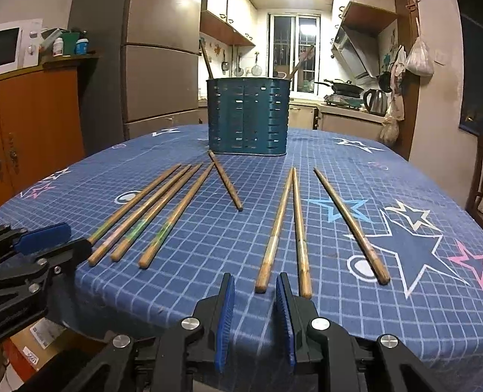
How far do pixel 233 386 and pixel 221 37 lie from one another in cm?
329.2

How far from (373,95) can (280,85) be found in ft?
5.048

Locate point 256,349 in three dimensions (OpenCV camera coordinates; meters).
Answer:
(0.007, 0.074, 0.095)

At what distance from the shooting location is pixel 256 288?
128 mm

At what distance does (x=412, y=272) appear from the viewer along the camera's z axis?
5.16 inches

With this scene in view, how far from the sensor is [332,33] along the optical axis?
8.699 feet

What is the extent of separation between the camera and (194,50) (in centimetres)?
115.2

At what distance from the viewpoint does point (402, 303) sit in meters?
0.106

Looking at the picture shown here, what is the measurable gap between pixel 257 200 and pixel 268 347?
16.3 centimetres

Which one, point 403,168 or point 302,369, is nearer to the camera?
point 302,369

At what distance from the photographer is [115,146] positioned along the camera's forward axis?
1.886 feet

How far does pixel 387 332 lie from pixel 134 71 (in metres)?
1.085

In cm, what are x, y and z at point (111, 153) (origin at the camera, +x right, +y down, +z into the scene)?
(-31.8, -11.0, 49.6)

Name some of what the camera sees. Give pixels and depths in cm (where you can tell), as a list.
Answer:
- holder (248, 116): 38.8 cm
- blue checked cloth (442, 320)

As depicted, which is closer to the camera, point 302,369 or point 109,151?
point 302,369

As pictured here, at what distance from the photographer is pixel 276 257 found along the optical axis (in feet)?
0.512

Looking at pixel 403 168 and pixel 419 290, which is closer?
pixel 419 290

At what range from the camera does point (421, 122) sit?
3.390 feet
